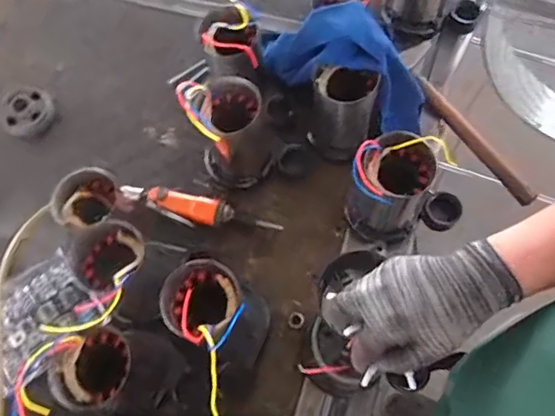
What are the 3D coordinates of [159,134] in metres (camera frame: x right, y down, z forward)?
(-0.209, -0.129, 0.876)

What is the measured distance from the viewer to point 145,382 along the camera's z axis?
0.664 m

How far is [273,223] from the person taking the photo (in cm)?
77.6

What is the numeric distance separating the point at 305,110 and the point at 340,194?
0.159 m

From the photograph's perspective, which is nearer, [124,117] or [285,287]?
[285,287]

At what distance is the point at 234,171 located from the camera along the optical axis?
0.777 m

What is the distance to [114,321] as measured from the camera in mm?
713

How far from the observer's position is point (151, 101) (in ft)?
2.982

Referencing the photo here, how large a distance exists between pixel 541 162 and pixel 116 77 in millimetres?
1134

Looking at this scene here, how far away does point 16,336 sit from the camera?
72.3 centimetres

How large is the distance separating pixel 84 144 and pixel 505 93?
110.0 centimetres

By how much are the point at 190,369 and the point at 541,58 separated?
1459 mm

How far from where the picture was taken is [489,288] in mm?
424

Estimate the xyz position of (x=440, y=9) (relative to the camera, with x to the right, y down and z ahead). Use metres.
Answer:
(0.290, -0.353, 0.875)

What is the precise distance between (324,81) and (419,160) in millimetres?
176

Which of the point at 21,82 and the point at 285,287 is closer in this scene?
the point at 285,287

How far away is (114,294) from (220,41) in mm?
393

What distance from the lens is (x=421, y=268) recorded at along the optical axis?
0.455 meters

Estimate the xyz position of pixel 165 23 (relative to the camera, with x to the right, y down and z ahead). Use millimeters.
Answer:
(-214, -353, 953)

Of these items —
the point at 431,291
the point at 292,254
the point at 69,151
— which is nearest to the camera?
the point at 431,291

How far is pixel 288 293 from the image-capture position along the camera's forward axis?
0.736m

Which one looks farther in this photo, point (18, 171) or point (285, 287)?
point (18, 171)

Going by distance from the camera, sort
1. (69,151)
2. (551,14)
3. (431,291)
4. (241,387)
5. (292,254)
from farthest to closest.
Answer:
(551,14)
(69,151)
(292,254)
(241,387)
(431,291)
